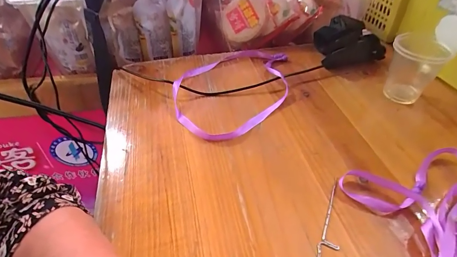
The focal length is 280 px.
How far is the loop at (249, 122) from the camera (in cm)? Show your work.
Edges: (173, 105), (287, 58)
Physical span ~ 17.7 cm
Apparent span = sqrt((287 - 173)**2 + (105 - 58)**2) = 123 px
Distance = focal length * physical span / apparent span = 280 * 17.7 / 123 = 40.3 cm
